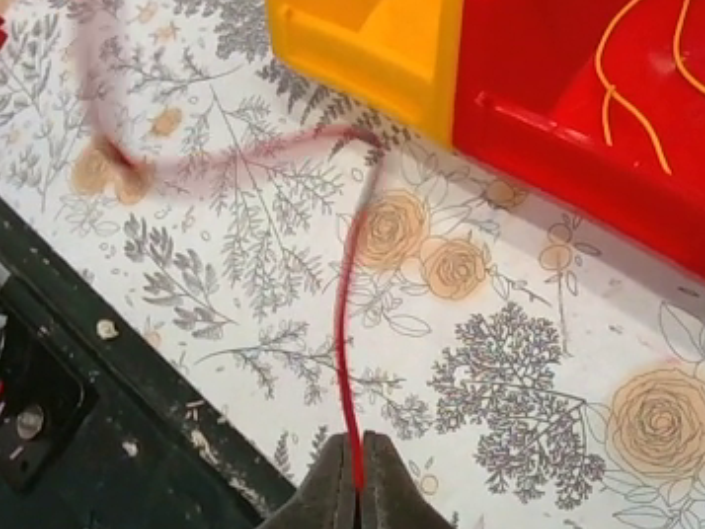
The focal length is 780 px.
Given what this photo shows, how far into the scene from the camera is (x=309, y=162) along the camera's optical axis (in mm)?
391

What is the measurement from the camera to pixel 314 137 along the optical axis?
397 millimetres

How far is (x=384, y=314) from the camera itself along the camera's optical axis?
0.34 metres

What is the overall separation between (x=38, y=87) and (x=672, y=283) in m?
0.44

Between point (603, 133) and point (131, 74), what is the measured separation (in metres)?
0.30

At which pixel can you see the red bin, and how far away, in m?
[565,131], 0.272 m

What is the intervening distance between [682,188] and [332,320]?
0.16 metres

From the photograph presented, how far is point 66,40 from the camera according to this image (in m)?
0.55

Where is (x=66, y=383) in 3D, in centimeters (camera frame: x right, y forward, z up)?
(-15.4, 41.5, -6.5)

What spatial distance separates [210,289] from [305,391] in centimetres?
8.4

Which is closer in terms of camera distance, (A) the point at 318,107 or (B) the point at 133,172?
(A) the point at 318,107

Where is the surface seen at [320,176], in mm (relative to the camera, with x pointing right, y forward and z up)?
(-15, 384, 42)

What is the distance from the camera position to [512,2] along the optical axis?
0.934 feet

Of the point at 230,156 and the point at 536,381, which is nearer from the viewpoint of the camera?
the point at 536,381

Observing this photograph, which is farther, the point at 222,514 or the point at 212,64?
the point at 212,64

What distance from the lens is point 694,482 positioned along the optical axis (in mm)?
250

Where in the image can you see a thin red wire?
[342,348]

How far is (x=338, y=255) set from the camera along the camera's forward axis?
0.36 meters

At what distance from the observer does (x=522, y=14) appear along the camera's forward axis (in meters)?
0.29
